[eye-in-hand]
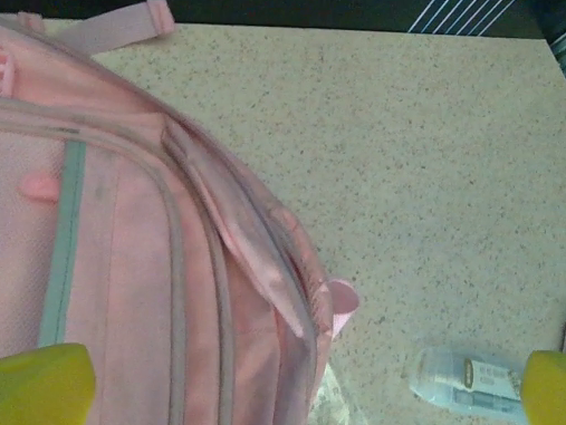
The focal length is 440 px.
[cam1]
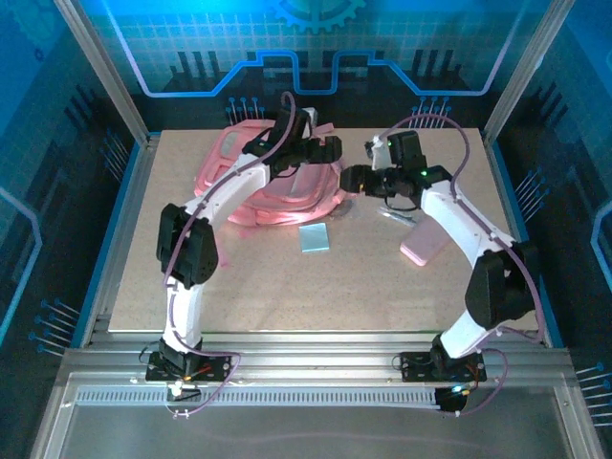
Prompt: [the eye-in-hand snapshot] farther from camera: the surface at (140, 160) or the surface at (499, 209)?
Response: surface at (499, 209)

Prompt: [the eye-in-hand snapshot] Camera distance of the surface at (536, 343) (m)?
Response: 0.381

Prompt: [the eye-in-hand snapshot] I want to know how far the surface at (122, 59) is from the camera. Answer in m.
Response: 0.341

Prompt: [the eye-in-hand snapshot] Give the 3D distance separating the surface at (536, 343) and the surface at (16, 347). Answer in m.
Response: 0.398

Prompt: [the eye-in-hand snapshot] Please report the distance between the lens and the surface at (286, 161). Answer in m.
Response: 0.360

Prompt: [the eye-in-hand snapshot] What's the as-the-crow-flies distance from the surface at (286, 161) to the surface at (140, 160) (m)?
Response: 0.144

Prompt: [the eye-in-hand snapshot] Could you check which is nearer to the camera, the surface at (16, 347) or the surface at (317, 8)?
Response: surface at (16, 347)

